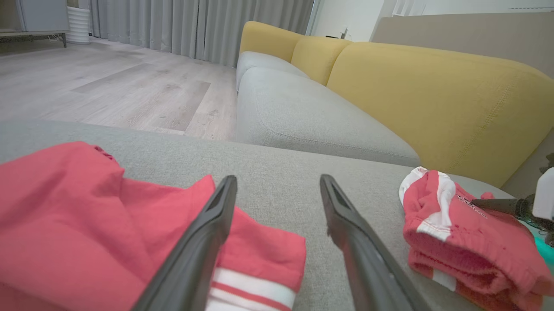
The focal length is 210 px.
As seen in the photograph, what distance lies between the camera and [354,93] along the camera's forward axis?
3.836 feet

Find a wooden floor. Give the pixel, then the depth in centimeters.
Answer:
(108, 87), 134.8 centimeters

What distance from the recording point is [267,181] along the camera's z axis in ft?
0.845

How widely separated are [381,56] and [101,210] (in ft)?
3.996

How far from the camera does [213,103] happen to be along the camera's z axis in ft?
5.135

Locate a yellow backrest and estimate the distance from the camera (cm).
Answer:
(433, 99), 71.4 cm

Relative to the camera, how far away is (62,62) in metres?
1.532

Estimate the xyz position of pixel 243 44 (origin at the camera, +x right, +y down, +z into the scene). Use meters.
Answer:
(-0.381, -1.394, 2.413)

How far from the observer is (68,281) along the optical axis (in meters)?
0.082

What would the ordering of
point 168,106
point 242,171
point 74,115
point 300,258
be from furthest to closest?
point 168,106 > point 74,115 > point 242,171 > point 300,258

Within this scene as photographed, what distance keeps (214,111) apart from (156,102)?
36.0 cm

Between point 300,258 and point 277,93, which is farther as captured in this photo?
point 277,93

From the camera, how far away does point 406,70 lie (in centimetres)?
85.2

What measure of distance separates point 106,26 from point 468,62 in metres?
3.764

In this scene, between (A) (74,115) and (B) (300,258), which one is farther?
(A) (74,115)

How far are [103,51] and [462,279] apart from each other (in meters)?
3.046

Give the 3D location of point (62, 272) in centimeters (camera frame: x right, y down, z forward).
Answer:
(-9.1, 4.5, 8.4)

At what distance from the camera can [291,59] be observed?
8.012ft

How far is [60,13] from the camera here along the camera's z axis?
1.725 metres
